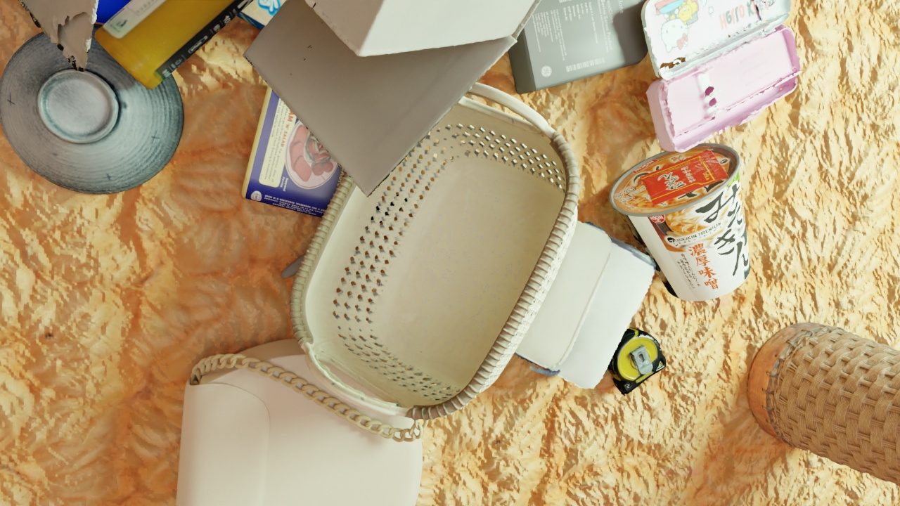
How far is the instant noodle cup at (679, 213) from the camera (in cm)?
64.6
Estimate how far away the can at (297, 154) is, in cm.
55.5
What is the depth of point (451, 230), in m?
0.45
